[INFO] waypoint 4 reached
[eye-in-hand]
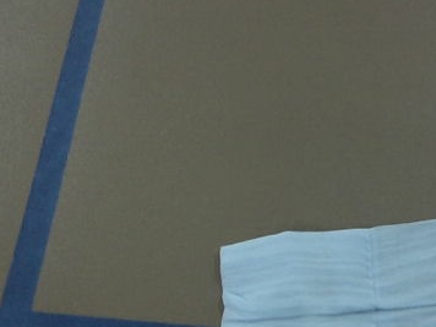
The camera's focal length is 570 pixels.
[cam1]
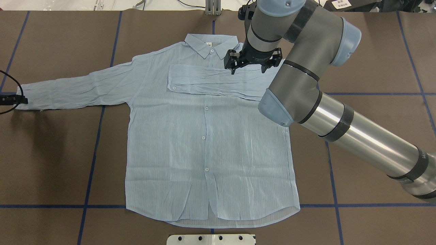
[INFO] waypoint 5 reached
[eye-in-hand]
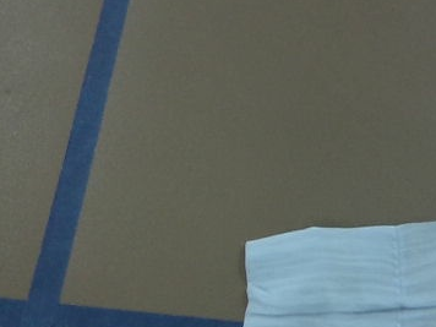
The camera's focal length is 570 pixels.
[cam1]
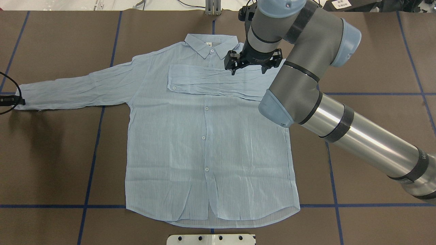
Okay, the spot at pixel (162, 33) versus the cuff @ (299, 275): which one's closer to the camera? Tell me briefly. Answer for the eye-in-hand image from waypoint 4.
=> the cuff @ (299, 275)
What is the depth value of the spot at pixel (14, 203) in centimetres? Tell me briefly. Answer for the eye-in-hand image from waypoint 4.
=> I'd say 19.6cm.
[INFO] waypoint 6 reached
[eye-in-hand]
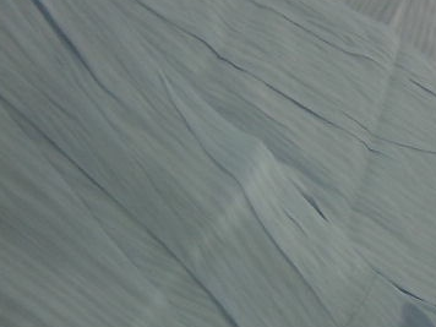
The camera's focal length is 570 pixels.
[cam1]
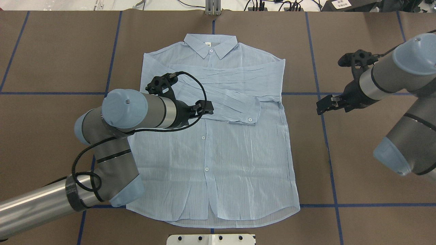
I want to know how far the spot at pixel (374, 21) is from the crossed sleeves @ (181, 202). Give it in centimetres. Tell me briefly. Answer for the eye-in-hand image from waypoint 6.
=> Somewhere around 15.4cm.
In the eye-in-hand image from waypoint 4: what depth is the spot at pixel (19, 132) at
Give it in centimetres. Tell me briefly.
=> 20.8cm, roughly.
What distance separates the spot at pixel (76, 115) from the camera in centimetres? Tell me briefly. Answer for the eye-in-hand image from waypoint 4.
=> That's 21.0cm.
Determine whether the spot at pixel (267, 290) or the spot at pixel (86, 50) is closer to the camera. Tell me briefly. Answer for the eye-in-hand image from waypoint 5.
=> The spot at pixel (267, 290) is closer to the camera.
